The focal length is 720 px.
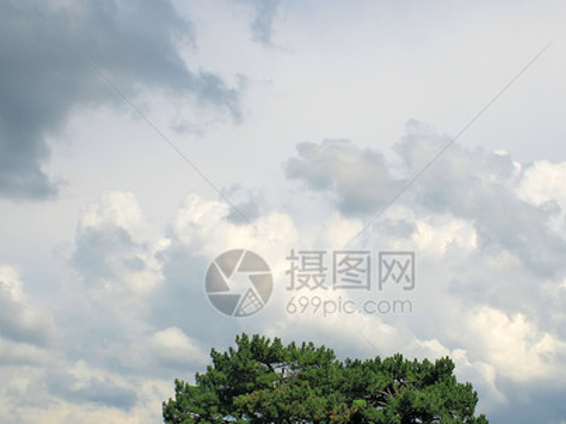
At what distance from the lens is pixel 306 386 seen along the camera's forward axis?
49.3 metres

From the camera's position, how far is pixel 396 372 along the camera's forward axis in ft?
188

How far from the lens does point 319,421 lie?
169 ft

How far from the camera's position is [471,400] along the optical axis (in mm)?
54862

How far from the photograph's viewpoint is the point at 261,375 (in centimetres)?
5146

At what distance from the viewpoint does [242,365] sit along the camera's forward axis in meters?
52.0

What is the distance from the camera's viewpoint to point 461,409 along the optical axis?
179ft

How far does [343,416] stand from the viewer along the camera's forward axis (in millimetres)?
50115
